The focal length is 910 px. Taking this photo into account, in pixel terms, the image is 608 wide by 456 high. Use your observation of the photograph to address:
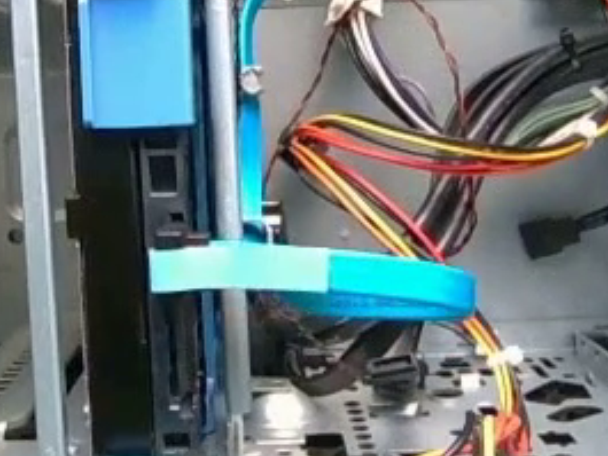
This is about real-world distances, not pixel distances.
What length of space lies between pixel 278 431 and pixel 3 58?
164 mm

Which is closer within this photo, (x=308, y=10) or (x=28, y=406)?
(x=28, y=406)

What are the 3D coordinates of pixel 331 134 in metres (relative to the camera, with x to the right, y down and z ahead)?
(0.008, -0.028, 0.269)

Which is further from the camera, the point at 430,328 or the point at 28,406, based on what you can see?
the point at 430,328

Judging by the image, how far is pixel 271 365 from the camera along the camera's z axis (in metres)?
0.300

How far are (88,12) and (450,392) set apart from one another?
0.183 metres

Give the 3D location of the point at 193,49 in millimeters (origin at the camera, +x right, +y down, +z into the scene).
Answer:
(-22, -35, 176)

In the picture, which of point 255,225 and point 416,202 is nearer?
point 255,225

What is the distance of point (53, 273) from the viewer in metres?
0.179

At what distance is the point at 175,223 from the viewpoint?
7.06 inches

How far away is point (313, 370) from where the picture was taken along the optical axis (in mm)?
284

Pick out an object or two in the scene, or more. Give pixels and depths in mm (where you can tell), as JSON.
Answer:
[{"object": "disk", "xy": [127, 193], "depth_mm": 177}, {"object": "flat blue cable", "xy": [306, 278]}]

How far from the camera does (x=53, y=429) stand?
0.601ft

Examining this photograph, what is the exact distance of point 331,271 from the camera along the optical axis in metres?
0.167

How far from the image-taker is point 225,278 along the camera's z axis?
0.168 metres

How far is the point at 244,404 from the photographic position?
7.58 inches

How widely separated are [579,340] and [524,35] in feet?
0.355

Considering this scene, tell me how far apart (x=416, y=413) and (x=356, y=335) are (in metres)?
0.033
